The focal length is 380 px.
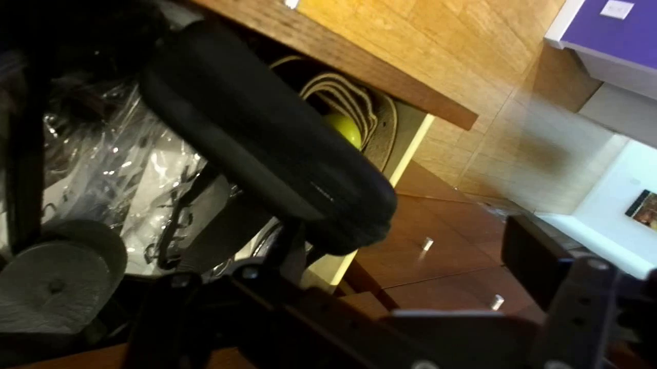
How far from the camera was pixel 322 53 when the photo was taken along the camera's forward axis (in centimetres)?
18.1

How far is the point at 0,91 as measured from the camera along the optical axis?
14.7 centimetres

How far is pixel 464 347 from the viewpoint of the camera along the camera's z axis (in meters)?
0.085

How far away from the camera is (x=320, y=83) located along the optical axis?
0.818 feet

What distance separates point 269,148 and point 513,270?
0.109 meters

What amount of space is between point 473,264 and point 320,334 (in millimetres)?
577

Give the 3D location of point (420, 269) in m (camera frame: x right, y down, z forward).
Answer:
(0.117, 0.109, 0.493)

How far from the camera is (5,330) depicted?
0.214m

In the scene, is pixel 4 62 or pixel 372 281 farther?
pixel 372 281

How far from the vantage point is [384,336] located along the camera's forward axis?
7.7 cm

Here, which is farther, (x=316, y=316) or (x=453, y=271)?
(x=453, y=271)

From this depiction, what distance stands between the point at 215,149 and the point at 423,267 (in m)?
0.419

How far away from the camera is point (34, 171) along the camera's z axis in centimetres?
18.4

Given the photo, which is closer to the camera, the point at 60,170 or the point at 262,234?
the point at 60,170

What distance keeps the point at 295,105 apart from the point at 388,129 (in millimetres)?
191

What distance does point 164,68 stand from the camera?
5.20 inches

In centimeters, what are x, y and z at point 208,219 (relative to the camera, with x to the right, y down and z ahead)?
(-9.5, 2.5, 29.3)
